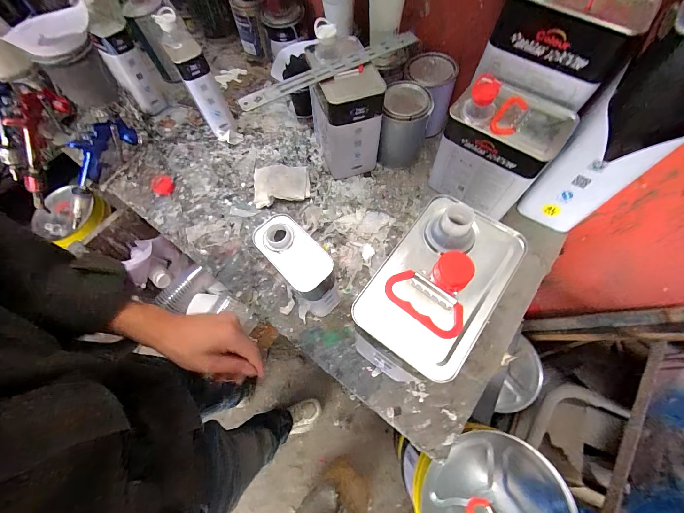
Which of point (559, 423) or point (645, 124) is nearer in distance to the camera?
point (645, 124)

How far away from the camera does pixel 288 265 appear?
372 mm

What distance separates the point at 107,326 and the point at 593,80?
0.699 m

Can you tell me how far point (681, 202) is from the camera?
444mm

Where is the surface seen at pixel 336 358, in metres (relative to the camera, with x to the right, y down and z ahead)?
(-0.010, 0.175, 0.498)

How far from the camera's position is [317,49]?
50.2 cm

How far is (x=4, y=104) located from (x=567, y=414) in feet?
5.049

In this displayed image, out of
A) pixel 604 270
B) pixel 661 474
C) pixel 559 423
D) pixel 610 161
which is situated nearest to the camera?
pixel 610 161

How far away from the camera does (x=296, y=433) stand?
1.174 metres

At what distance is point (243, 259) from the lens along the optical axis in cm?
57.3

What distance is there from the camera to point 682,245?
0.490 m

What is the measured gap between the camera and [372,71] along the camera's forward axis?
1.595ft

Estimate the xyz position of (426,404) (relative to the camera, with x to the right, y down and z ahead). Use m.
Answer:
(0.135, 0.235, 0.462)

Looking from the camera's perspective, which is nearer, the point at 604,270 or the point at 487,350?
the point at 487,350

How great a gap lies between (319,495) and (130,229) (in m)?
0.920

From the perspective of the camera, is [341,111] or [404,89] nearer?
[341,111]

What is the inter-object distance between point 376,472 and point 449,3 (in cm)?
140.9

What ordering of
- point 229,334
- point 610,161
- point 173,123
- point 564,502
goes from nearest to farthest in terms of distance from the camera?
point 229,334 < point 610,161 < point 564,502 < point 173,123

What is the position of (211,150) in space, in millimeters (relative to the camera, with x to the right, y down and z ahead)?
(-314, -255, 699)

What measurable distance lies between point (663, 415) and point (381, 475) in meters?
0.914

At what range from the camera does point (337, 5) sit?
61.2 cm

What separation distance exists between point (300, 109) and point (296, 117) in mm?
32

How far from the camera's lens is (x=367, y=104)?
48.5 centimetres
